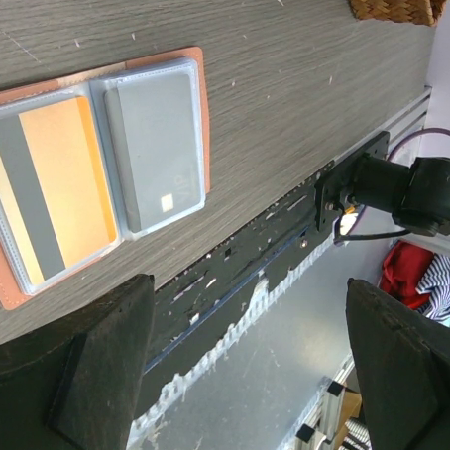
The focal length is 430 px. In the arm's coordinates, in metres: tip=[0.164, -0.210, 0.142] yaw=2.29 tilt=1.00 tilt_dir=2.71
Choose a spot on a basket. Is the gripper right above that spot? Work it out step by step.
Basket: at (411, 7)
Going straight down, the gripper lands at: (51, 195)
Offset right in the image: about 0.326 m
Offset up in the image: about 0.072 m
Image right, in the arm's axes = (cos(yaw), sin(yaw)) = (cos(2.29), sin(2.29)) = (-0.659, 0.752)
Image up, in the arm's axes = (-sin(yaw), cos(yaw)) = (-0.752, -0.659)
Move = offset right * image right + offset up * image up = 0.326 * (-0.659, 0.752) + 0.072 * (-0.752, -0.659) = (-0.269, 0.198) m
Goal = tip + move = (0.164, -0.210) + (-0.269, 0.198) = (-0.105, -0.012) m
Length of the move = sqrt((-0.269)^2 + 0.198^2) = 0.334 m
Lined up (within 0.02 m)? 0.334 >= 0.02, so no
